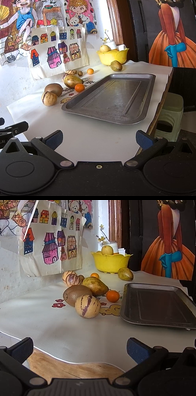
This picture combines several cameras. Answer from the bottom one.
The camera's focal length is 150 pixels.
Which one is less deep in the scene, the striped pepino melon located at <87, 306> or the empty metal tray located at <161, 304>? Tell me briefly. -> It's the striped pepino melon.
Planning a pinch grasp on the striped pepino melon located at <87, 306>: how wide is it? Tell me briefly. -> Looks like 0.046 m.
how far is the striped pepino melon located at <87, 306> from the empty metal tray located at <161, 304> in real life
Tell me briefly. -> Somewhere around 0.215 m.
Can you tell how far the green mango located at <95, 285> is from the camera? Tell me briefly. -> Depth: 0.370 m.
